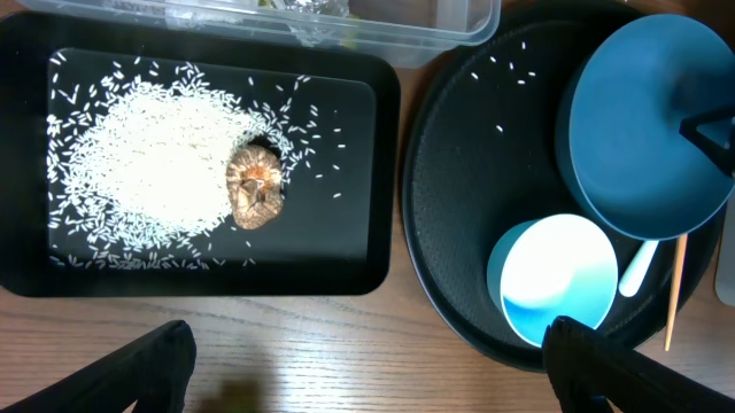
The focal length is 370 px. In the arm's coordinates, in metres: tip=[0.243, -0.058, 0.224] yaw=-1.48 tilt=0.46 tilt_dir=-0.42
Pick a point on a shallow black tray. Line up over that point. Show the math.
Shallow black tray: at (319, 251)
Spot straight below the gripper: (305, 230)
Offset right in the image ≈ 0.012 m
Offset up in the image ≈ -0.019 m
Image right, in the arm's axes = (cos(yaw), sin(yaw)) = (cos(-1.48), sin(-1.48)) = (0.091, -0.996)
Image up, in the arm's axes = (-sin(yaw), cos(yaw)) = (0.996, 0.091)
Move = offset right × image right + offset up × image up = 0.012 × (0.091, -0.996) + (-0.019) × (0.996, 0.091) = (-0.018, -0.014) m
Target = tip + move = (0.243, -0.058) + (-0.018, -0.014) = (0.225, -0.072) m
Length of the move = √((-0.018)² + (-0.014)²) = 0.023 m
Already lined up (within 0.02 m)? 0.023 ≥ 0.02, so no
